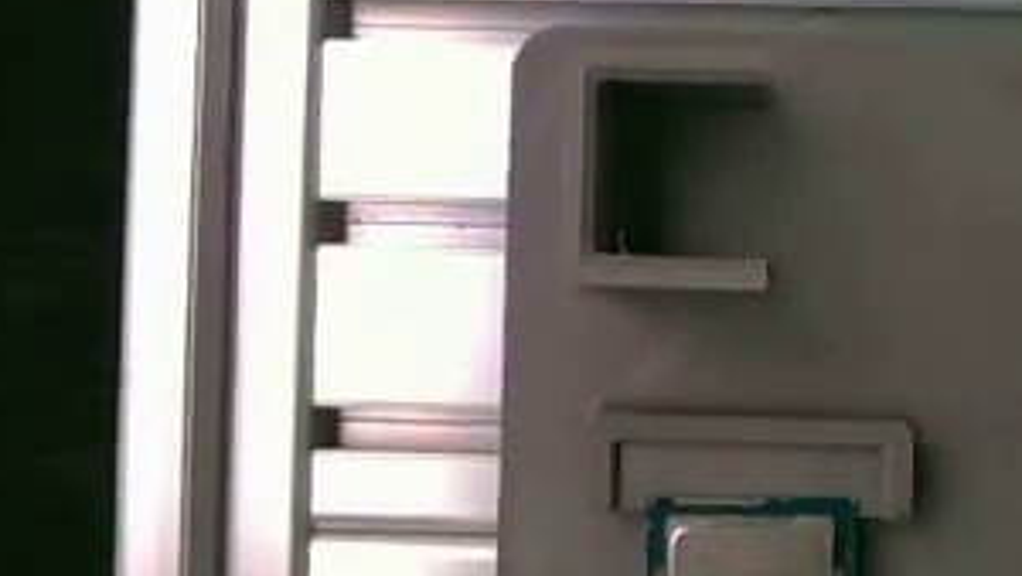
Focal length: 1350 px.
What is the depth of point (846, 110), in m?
0.255
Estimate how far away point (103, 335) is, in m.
1.121
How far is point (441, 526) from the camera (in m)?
0.262
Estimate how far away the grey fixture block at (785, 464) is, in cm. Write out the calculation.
Physical span ≈ 5.6 cm
Endpoints: (596, 459), (910, 468)
Apparent span = √((910 − 596)² + (468 − 459)²) = 314 px
Depth = focal length × physical span / apparent span = 1350 × 5.6 / 314 = 24.1 cm
